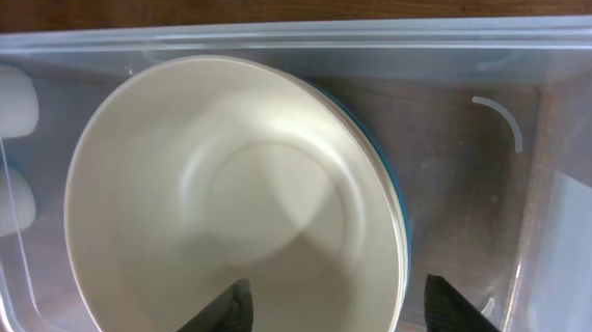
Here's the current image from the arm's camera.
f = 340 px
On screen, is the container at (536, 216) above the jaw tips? yes
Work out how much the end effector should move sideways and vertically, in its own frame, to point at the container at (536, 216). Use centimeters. 11.7cm right, 3.0cm down
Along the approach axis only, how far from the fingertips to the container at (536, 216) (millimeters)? 92mm
